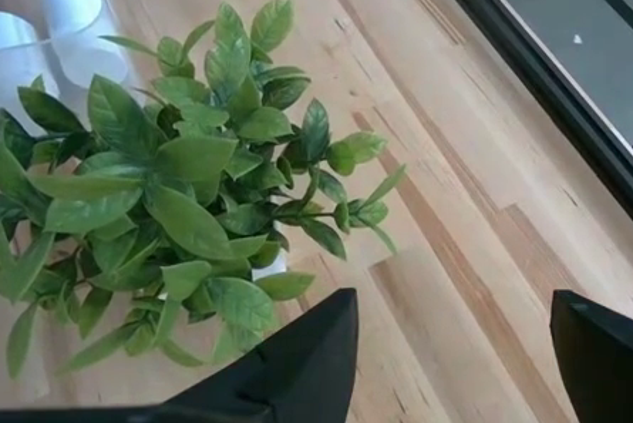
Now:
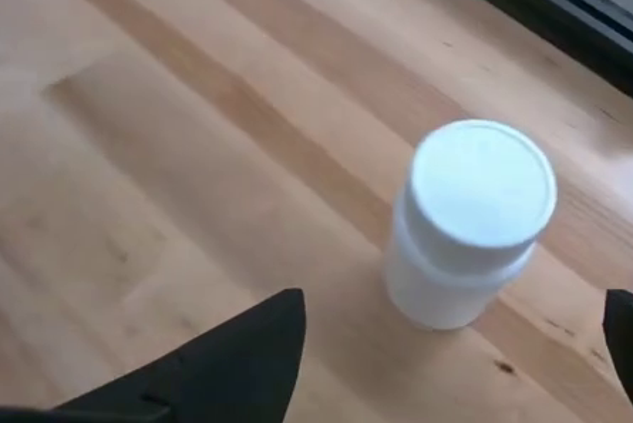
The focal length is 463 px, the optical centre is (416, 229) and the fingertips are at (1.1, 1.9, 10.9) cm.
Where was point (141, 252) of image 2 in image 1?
[414, 410]
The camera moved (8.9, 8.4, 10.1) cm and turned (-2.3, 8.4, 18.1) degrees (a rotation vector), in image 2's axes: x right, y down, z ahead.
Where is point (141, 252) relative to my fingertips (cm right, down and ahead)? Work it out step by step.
In image 1: (414, 410)
Lens distortion: small
Without the rotation = (414, 410) rotated by (2.3, -8.4, -18.1) degrees = (400, 392)
Parallax in x = 400 - 141 = 259 px
Pixels from centre = 400 - 416 = -16 px
Depth = (focal length * move right - pixels from centre * move ahead) / parallax = (463 * 8.9 - (-16) * 10.1) / 259 = (4120.7 - (-161.6)) / 259 = 4282.3 / 259 = 16.5 cm
Right of the camera = (x - centre x) * depth / focal length = (141 - 416) * 16.5 / 463 = -9.8 cm
Down from the camera = (y - centre y) * depth / focal length = (252 - 229) * 16.5 / 463 = 0.8 cm
From the fingertips = (right, down, depth) - fingertips = (-9.8, 0.8, 16.5) - (1.1, 1.9, 10.9) = (-10.9, -1.1, 5.6) cm
Between the fingers? no
